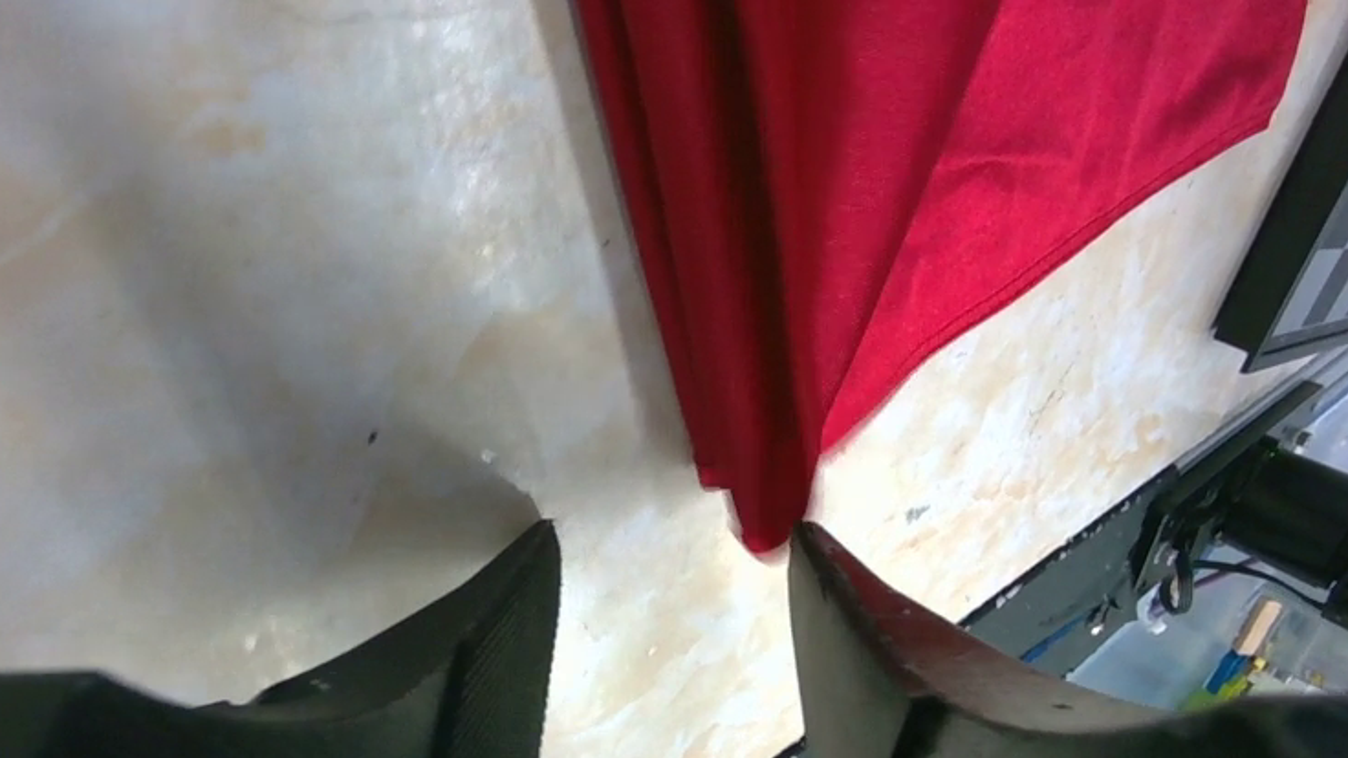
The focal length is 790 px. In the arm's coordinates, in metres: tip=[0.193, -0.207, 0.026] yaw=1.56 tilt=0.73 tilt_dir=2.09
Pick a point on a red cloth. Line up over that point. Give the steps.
Red cloth: at (880, 151)
Spot straight below the gripper: (622, 500)
Gap right in the picture ≈ 0.052 m
Gap up in the picture ≈ 0.065 m
Picture right, in the arm's axes = (cos(yaw), sin(yaw)) = (cos(1.56), sin(1.56)) = (0.011, 1.000)
Picture up, in the arm's axes = (-sin(yaw), cos(yaw)) = (-1.000, 0.011)
Move = gap right × picture right + gap up × picture up = 0.052 × (0.011, 1.000) + 0.065 × (-1.000, 0.011) = (-0.064, 0.053) m
Goal = tip + move = (0.193, -0.207) + (-0.064, 0.053) = (0.129, -0.154) m
Length of the move = √((-0.064)² + 0.053²) = 0.083 m
Lined up before the move (within 0.02 m)? 0.083 ≥ 0.02, so no
